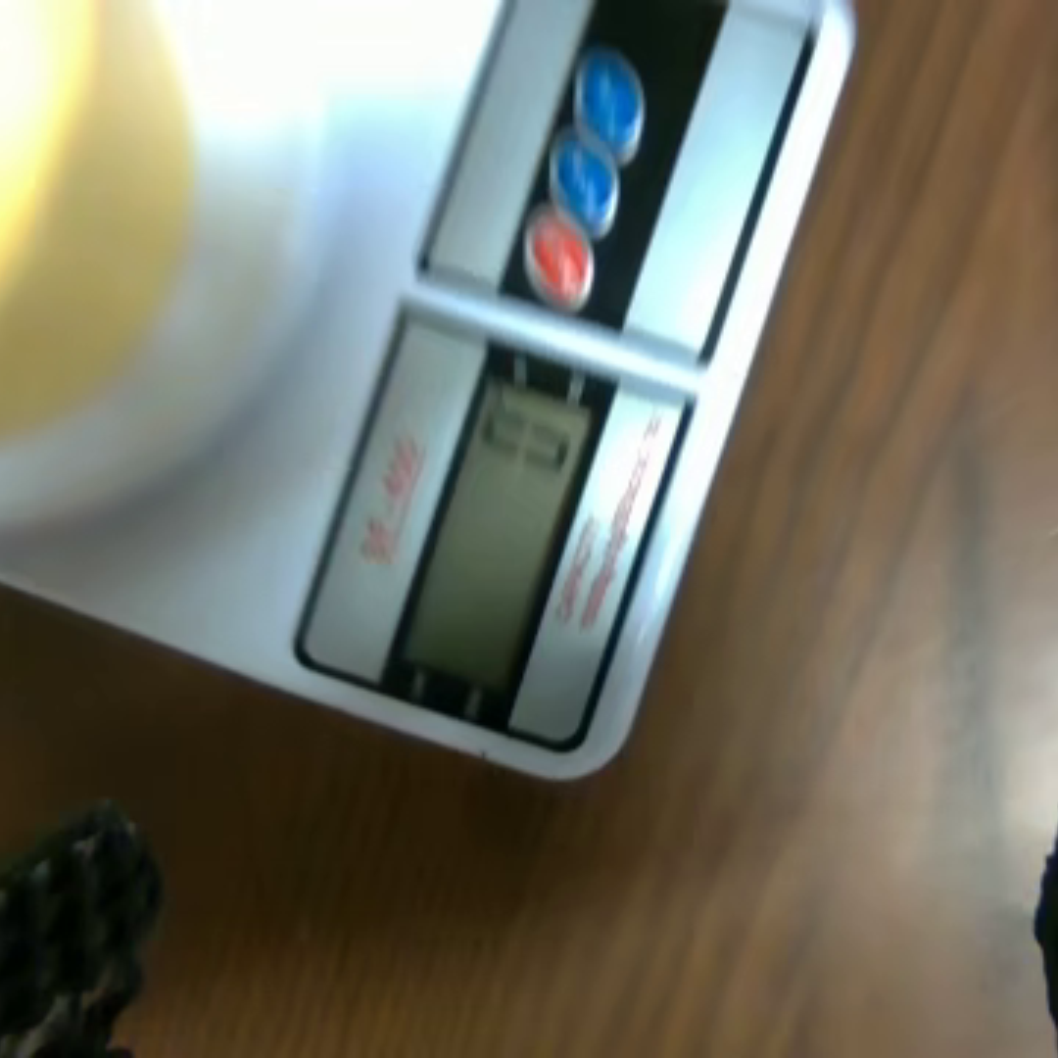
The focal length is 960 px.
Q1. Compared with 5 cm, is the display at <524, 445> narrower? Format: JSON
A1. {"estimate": true}

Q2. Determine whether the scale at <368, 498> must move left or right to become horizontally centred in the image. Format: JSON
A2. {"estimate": "right"}

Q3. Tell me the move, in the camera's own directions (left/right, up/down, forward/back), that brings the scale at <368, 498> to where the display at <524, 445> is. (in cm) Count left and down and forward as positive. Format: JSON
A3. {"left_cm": -2.8, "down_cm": -1.0, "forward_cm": 0.0}

